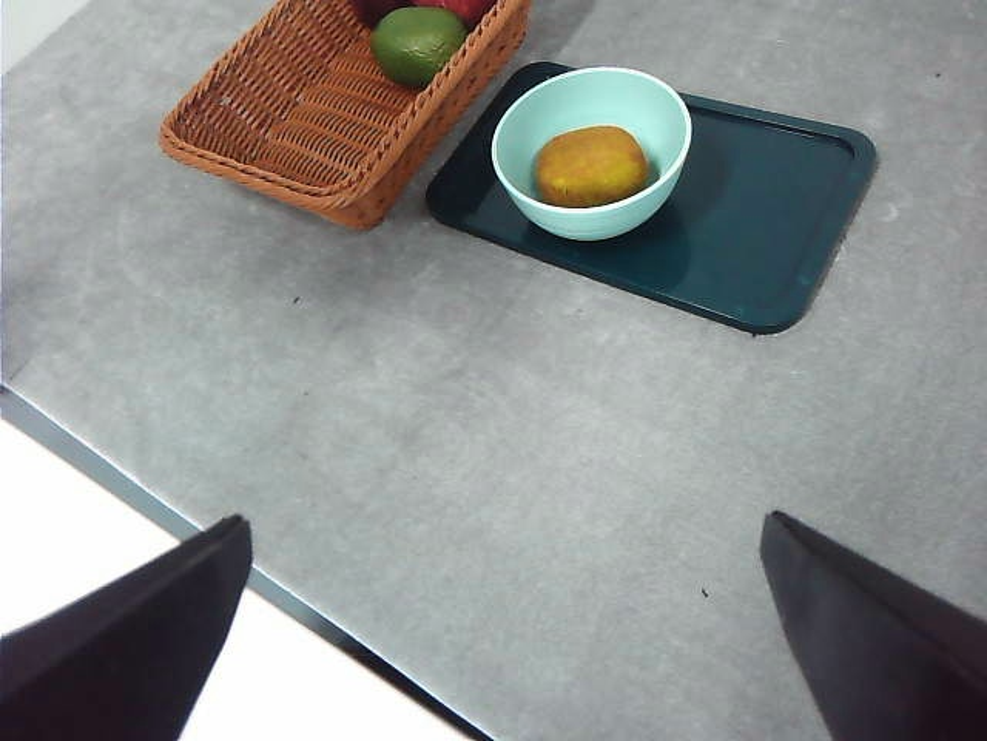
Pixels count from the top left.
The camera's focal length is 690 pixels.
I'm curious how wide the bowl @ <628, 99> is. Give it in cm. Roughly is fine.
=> 12cm
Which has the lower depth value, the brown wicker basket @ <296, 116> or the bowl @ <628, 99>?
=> The bowl
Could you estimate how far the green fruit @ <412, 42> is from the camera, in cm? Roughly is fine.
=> 51cm
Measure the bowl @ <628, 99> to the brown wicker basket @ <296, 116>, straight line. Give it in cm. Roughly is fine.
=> 27cm
